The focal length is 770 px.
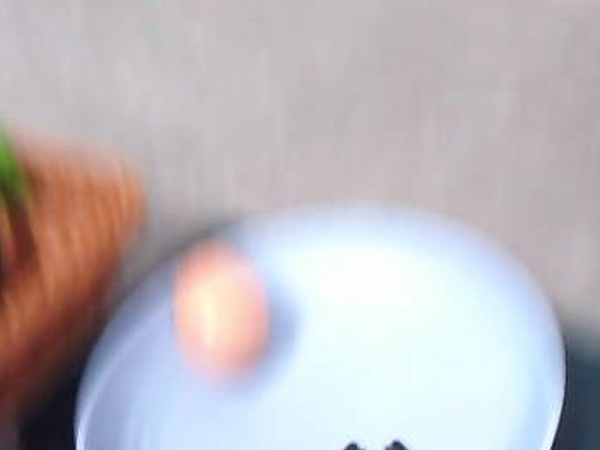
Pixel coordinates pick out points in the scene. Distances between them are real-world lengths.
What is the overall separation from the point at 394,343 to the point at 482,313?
44mm

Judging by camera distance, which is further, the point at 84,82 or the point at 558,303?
the point at 84,82

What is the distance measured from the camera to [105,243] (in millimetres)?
368

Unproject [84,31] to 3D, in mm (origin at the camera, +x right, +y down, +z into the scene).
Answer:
(-186, -167, 713)

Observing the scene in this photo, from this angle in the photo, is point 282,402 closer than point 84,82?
Yes

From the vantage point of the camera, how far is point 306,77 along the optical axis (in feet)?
1.967

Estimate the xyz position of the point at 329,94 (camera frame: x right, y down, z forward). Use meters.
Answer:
(0.022, -0.095, 0.574)

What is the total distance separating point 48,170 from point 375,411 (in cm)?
21.6

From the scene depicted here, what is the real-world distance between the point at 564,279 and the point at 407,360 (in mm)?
102

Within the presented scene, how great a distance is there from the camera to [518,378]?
0.317m

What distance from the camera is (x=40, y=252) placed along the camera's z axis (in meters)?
0.436

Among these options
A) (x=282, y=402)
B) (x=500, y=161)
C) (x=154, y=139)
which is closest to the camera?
(x=282, y=402)

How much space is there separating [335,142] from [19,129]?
0.787 ft

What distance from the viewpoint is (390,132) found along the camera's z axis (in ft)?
1.725

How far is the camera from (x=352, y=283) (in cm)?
38.7

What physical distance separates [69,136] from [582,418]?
411 mm

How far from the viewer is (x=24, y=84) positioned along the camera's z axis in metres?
0.651

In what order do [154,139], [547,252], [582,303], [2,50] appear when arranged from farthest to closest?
1. [2,50]
2. [154,139]
3. [547,252]
4. [582,303]

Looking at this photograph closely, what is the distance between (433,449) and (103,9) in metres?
0.567

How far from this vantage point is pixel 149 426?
0.343 m

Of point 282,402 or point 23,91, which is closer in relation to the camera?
point 282,402

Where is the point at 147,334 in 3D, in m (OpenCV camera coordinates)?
(-0.070, 0.051, 0.364)

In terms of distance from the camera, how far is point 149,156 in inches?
21.35
